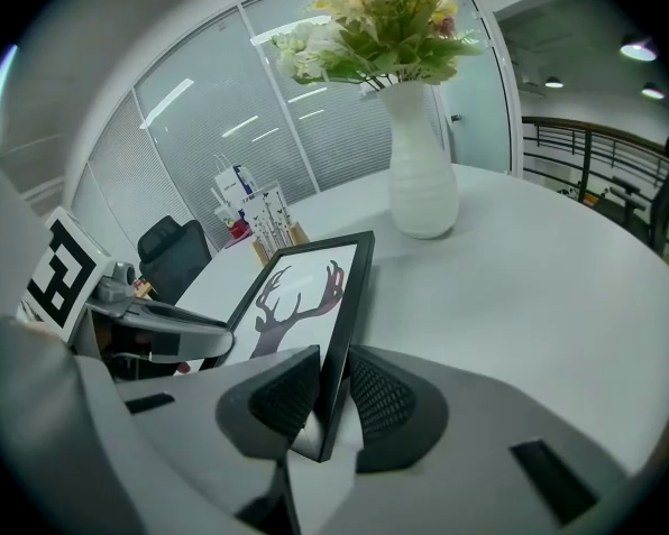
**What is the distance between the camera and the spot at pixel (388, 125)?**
The depth is 101.6 centimeters.

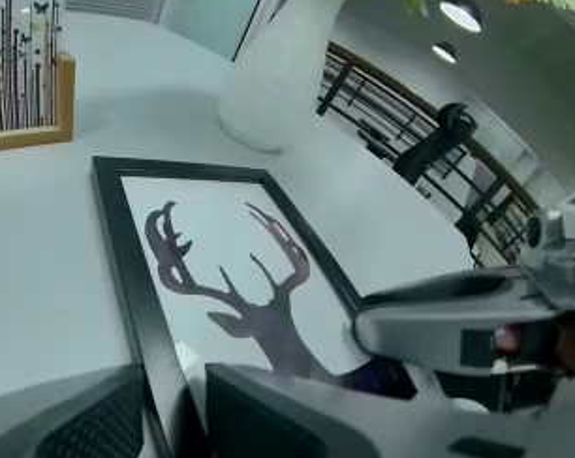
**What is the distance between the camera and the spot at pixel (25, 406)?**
The depth is 4.8 centimeters.

